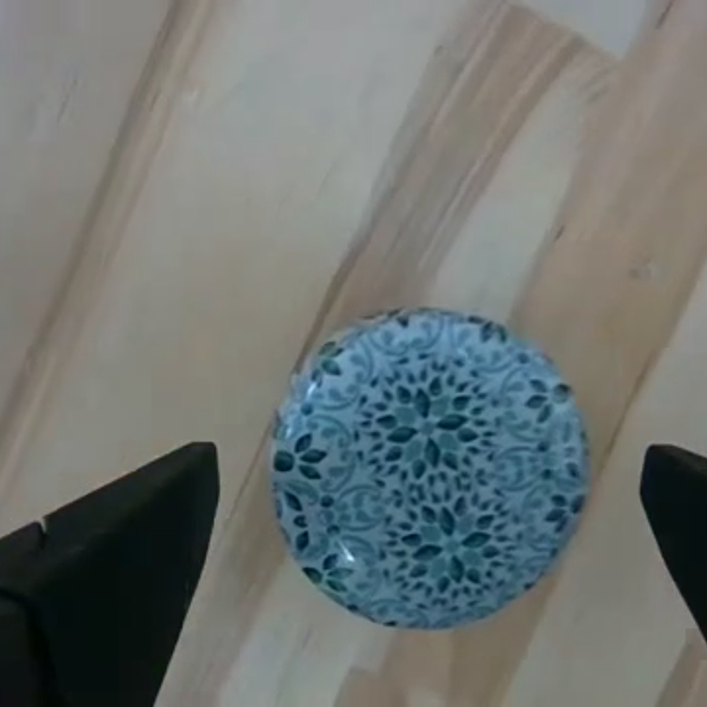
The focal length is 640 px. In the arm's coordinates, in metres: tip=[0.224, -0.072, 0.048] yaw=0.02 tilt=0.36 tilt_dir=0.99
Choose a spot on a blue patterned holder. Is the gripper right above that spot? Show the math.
Blue patterned holder: pixel (431, 470)
Where the gripper would land: (395, 441)
Gap right in the picture: about 0.008 m
Gap up in the picture: about -0.006 m
Picture right, in the arm's axes = (cos(yaw), sin(yaw)) = (cos(0.02), sin(0.02)) = (1.000, 0.020)
Picture up, in the arm's axes = (-sin(yaw), cos(yaw)) = (-0.020, 1.000)
Move = gap right * picture right + gap up * picture up = 0.008 * (1.000, 0.020) + (-0.006) * (-0.020, 1.000) = (0.008, -0.006) m
Goal = tip + move = (0.224, -0.072) + (0.008, -0.006) = (0.232, -0.078) m
Distance to move = sqrt(0.008^2 + (-0.006)^2) = 0.010 m
Lined up (within 0.02 m)? 0.010 < 0.02, so yes
